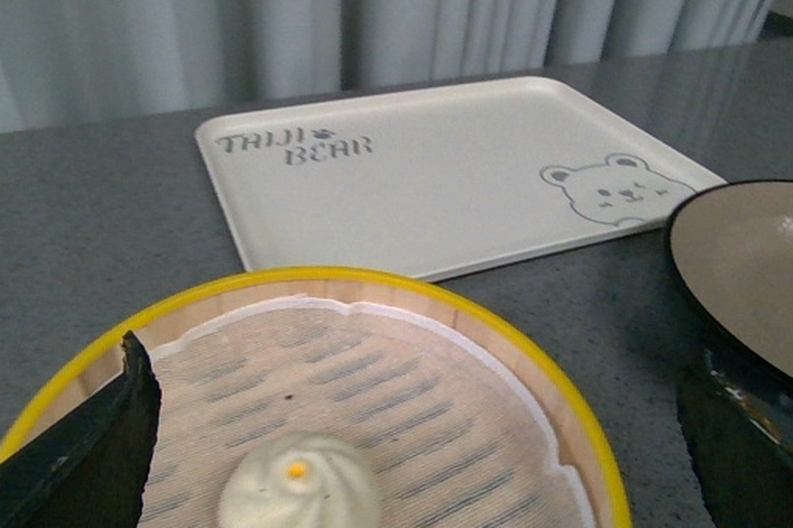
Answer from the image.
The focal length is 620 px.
(1) The plate at (759, 249) is the goal: which vertical direction on screen gets the yellow-rimmed steamer basket at (382, 362) there?
Solution: up
(2) What horizontal direction in the frame should the plate at (759, 249) be shifted so that it lines up with the gripper?
Solution: left
(3) is the yellow-rimmed steamer basket at (382, 362) left or right of the plate at (759, 249) in this picture?
Solution: left
